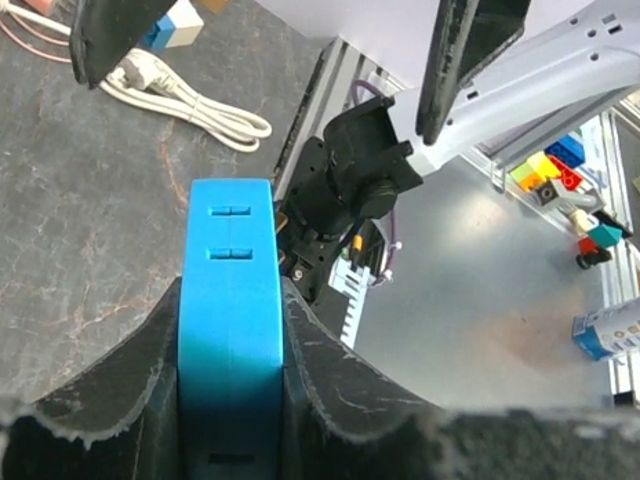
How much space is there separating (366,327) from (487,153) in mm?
406

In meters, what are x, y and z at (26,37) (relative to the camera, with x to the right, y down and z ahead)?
(-0.270, -0.187, 0.511)

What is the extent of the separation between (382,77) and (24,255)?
558 mm

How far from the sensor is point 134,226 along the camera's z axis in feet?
1.625

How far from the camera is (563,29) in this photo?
461mm

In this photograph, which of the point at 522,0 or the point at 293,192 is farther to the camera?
the point at 293,192

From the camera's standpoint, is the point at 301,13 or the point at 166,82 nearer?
the point at 166,82

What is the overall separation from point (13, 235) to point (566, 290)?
0.703 meters

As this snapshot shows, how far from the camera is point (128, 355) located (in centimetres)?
9.3

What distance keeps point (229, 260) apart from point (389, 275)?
54.7cm

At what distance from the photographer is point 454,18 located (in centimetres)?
13.6

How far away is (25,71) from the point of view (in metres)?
0.495

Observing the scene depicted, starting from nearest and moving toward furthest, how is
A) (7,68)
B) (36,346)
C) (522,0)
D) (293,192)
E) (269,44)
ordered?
(522,0), (36,346), (7,68), (293,192), (269,44)

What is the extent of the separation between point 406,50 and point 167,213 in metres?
0.446

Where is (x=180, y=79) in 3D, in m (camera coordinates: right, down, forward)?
(-0.147, -0.168, 0.604)

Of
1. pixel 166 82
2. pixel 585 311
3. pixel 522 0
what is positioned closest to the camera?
pixel 522 0

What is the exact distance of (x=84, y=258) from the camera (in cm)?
45.6

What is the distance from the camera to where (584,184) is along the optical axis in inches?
40.45

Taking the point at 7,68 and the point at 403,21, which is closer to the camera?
the point at 7,68

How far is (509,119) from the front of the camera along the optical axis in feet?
1.599

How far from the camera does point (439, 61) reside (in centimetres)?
13.6

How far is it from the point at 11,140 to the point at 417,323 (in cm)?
43.4

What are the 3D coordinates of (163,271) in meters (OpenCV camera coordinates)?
(-0.133, 0.026, 0.494)
